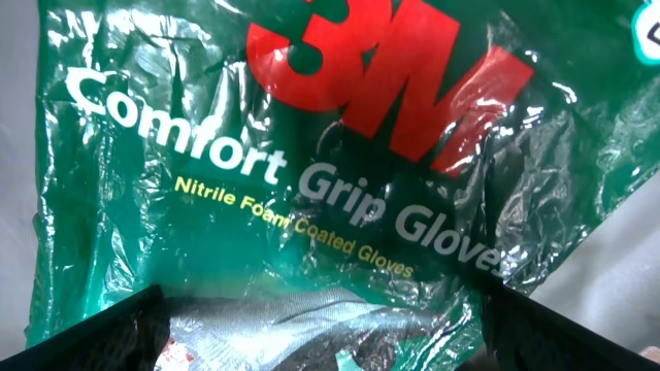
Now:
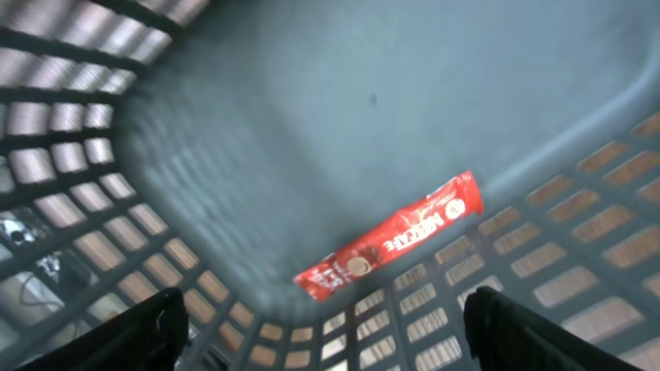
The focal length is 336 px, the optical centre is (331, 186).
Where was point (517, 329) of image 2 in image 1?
on the gripper
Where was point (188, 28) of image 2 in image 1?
out of view
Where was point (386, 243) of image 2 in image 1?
out of view
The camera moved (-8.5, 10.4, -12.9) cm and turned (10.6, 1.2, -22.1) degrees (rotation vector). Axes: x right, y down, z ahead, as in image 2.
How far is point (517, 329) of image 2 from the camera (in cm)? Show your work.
Match in image 1: it moves with the camera, so can't triangulate
Estimated depth ≈ 7.3 cm
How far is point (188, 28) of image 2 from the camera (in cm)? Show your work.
Match in image 1: out of view, so can't triangulate
Estimated depth ≈ 22.1 cm
